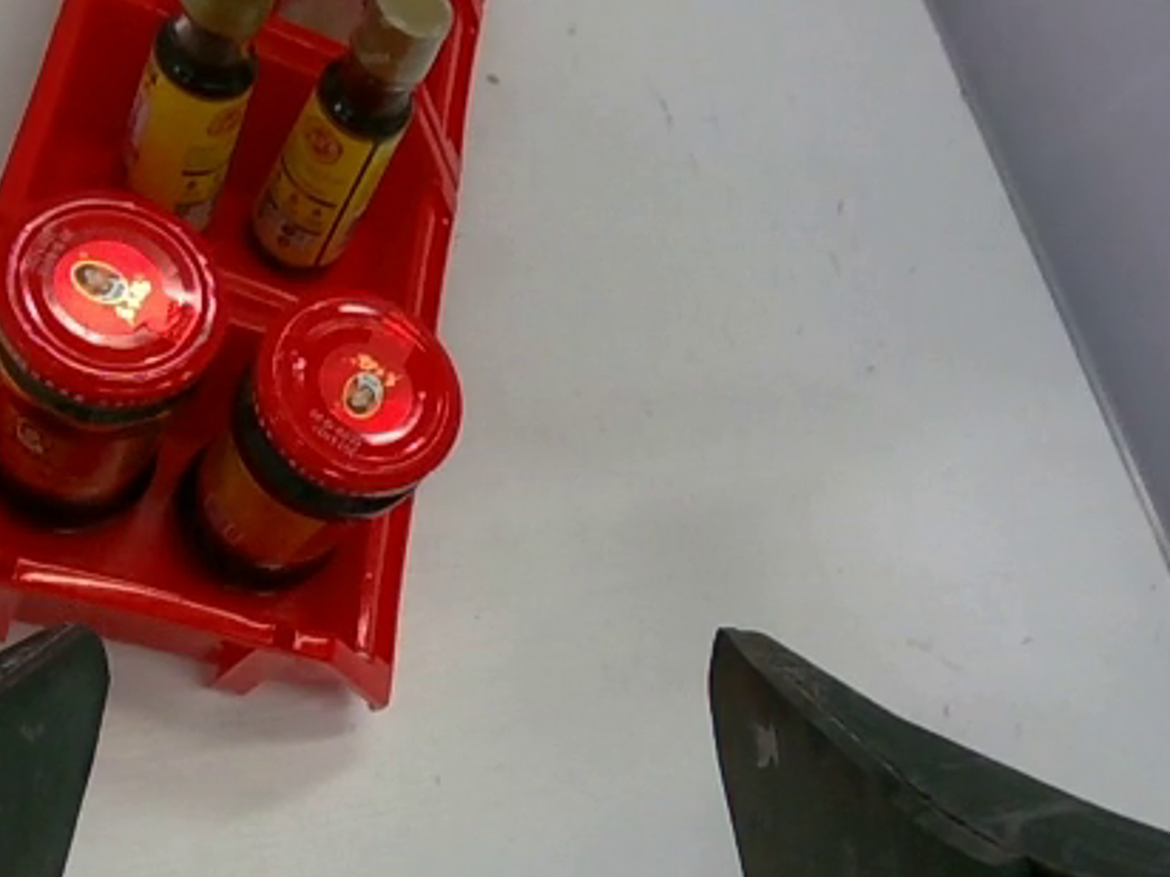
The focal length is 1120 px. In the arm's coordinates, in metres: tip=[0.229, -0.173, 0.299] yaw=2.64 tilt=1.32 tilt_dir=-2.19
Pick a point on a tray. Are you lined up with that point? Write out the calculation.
Tray: pixel (123, 588)
Where the gripper would land, going straight down: (76, 869)
Error right in the picture ≈ -0.008 m (measured parallel to the ground, though from here the point appears right of the landing spot)
Error up in the picture ≈ 0.075 m
Picture right, in the arm's axes = (cos(yaw), sin(yaw)) = (cos(2.64), sin(2.64)) = (-0.877, 0.481)
Picture up, in the arm's axes = (-sin(yaw), cos(yaw)) = (-0.481, -0.877)
Move = error right × picture right + error up × picture up = -0.008 × (-0.877, 0.481) + 0.075 × (-0.481, -0.877) = (-0.029, -0.070) m
Goal = tip + move = (0.229, -0.173) + (-0.029, -0.070) = (0.200, -0.243) m
Distance to move = √((-0.029)² + (-0.070)²) = 0.076 m
Lined up (within 0.02 m)? 0.076 ≥ 0.02, so no
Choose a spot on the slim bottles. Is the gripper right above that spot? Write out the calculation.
Slim bottles: pixel (194, 78)
Where the gripper would land, going straight down: (76, 869)
Error right in the picture ≈ -0.012 m (measured parallel to the ground, though from here the point appears right of the landing spot)
Error up in the picture ≈ 0.249 m
Picture right, in the arm's axes = (cos(yaw), sin(yaw)) = (cos(2.64), sin(2.64)) = (-0.877, 0.481)
Picture up, in the arm's axes = (-sin(yaw), cos(yaw)) = (-0.481, -0.877)
Move = error right × picture right + error up × picture up = -0.012 × (-0.877, 0.481) + 0.249 × (-0.481, -0.877) = (-0.109, -0.224) m
Goal = tip + move = (0.229, -0.173) + (-0.109, -0.224) = (0.120, -0.397) m
Distance to move = √((-0.109)² + (-0.224)²) = 0.249 m
Lined up (within 0.02 m)? 0.249 ≥ 0.02, so no
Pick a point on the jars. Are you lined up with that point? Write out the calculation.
Jars: pixel (350, 415)
Where the gripper would land, going straight down: (76, 869)
Error right in the picture ≈ 0.043 m
Error up in the picture ≈ 0.118 m
Picture right, in the arm's axes = (cos(yaw), sin(yaw)) = (cos(2.64), sin(2.64)) = (-0.877, 0.481)
Picture up, in the arm's axes = (-sin(yaw), cos(yaw)) = (-0.481, -0.877)
Move = error right × picture right + error up × picture up = 0.043 × (-0.877, 0.481) + 0.118 × (-0.481, -0.877) = (-0.094, -0.083) m
Goal = tip + move = (0.229, -0.173) + (-0.094, -0.083) = (0.135, -0.256) m
Distance to move = √((-0.094)² + (-0.083)²) = 0.125 m
Lined up (within 0.02 m)? 0.125 ≥ 0.02, so no
